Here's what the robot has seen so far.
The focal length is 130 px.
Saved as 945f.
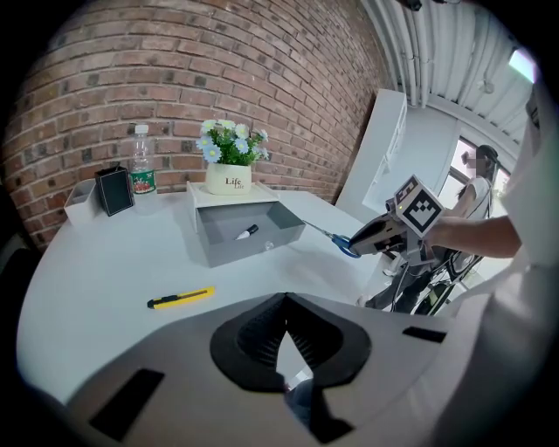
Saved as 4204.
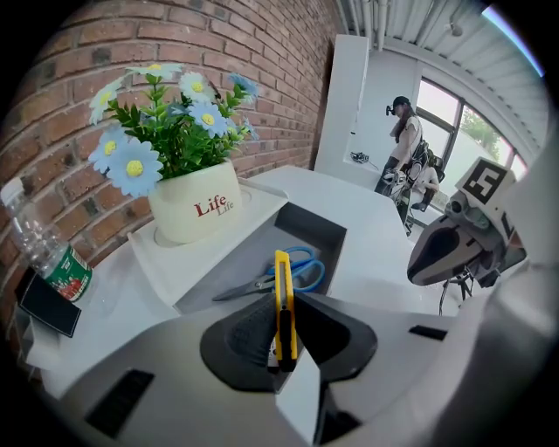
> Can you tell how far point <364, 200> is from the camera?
52.1 cm.
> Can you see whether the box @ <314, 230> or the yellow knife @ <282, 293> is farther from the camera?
The box.
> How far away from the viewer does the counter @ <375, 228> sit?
36.9 cm.
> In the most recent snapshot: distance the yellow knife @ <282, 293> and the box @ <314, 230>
16.8 cm.
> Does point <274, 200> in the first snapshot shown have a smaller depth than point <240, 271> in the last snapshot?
No.
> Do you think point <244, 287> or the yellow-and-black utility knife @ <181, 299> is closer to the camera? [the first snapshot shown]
The yellow-and-black utility knife @ <181, 299>.
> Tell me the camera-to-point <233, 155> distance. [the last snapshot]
45.2 cm.
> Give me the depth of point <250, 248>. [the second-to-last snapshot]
25.5 cm.
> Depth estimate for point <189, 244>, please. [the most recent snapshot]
15.1 cm.
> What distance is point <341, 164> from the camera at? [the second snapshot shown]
107.1 cm.
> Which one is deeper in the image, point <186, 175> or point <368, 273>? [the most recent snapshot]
Point <368, 273>.
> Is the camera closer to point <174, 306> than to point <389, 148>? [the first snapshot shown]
Yes.
